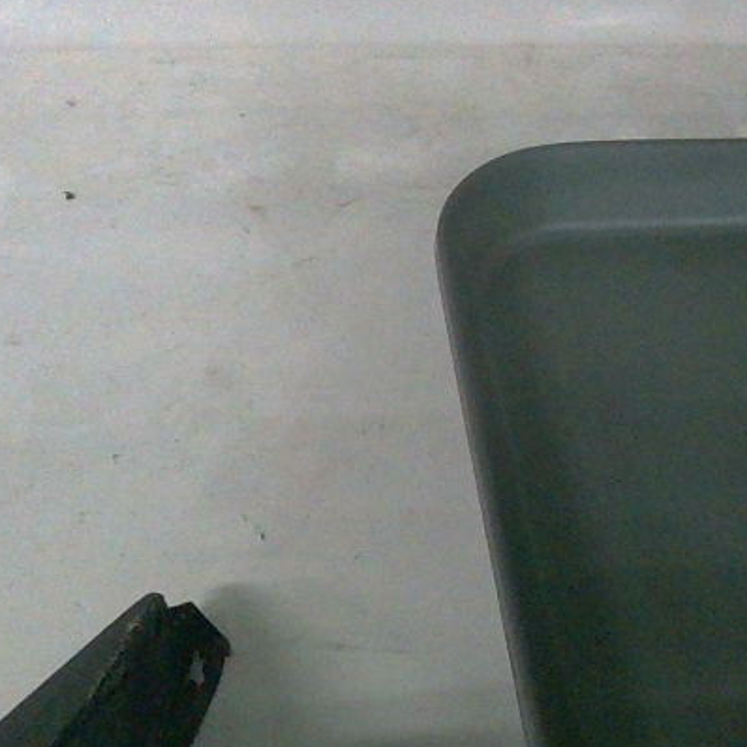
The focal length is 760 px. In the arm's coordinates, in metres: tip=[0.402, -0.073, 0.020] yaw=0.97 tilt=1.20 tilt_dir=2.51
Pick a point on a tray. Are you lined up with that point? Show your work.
Tray: pixel (738, 389)
Going straight down, the gripper lands at: (473, 627)
Gap right in the picture ≈ 0.051 m
Gap up in the picture ≈ 0.044 m
Picture right, in the arm's axes = (cos(yaw), sin(yaw)) = (cos(0.97), sin(0.97)) = (0.565, 0.825)
Picture up, in the arm's axes = (-sin(yaw), cos(yaw)) = (-0.825, 0.565)
Move = gap right * picture right + gap up * picture up = 0.051 * (0.565, 0.825) + 0.044 * (-0.825, 0.565) = (-0.007, 0.067) m
New position = tip + move = (0.402, -0.073) + (-0.007, 0.067) = (0.395, -0.006) m
Length of the move = sqrt((-0.007)^2 + 0.067^2) = 0.067 m
Lined up (within 0.02 m)? 0.067 >= 0.02, so no
